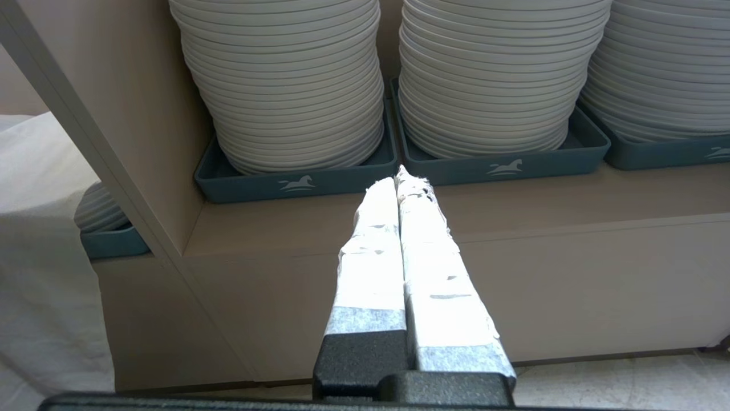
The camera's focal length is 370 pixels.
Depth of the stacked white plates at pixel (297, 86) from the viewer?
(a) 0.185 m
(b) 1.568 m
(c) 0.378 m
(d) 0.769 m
(c)
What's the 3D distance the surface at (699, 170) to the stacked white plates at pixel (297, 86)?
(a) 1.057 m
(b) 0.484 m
(b)
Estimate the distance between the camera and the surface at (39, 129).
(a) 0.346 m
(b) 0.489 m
(b)
